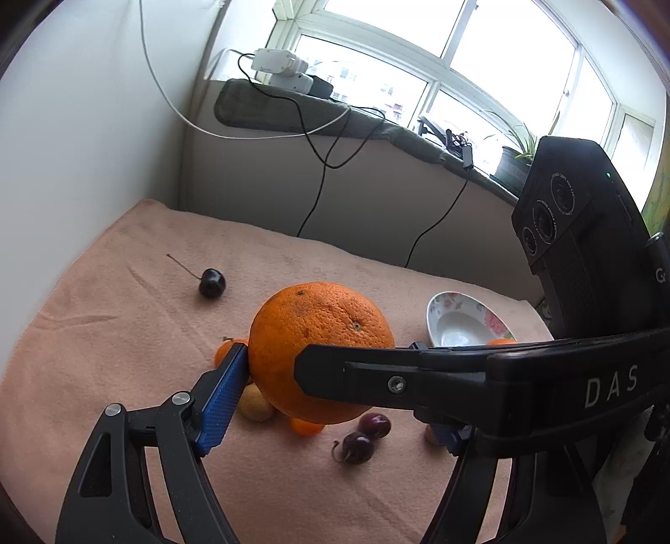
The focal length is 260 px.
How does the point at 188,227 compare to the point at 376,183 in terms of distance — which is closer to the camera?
the point at 188,227

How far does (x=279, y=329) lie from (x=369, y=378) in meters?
0.04

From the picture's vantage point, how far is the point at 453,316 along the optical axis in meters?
0.31

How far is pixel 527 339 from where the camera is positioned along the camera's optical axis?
0.37 metres

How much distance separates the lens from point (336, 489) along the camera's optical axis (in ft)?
0.43

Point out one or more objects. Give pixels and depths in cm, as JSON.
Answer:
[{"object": "large orange", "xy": [316, 318], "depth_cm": 10.4}, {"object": "potted plant", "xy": [515, 159], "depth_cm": 48.6}, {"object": "pink towel", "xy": [126, 335], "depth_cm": 15.9}, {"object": "floral white bowl", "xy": [463, 322], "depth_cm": 31.5}, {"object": "yellowish fruit", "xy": [256, 404], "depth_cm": 15.3}]

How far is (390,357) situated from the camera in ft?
0.24

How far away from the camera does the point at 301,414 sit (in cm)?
9.7

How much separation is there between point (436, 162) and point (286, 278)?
1.194ft

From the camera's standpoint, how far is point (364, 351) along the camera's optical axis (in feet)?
0.25

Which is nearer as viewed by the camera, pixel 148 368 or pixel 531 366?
pixel 531 366

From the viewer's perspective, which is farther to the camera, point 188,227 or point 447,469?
point 188,227

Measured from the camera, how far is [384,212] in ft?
1.57

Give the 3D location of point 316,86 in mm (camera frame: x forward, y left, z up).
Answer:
(384, 24, 358)

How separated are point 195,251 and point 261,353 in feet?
0.71

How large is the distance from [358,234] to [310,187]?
0.14 m

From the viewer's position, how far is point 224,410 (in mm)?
79

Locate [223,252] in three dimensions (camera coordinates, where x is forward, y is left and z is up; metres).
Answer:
(0.281, 0.123, 0.031)
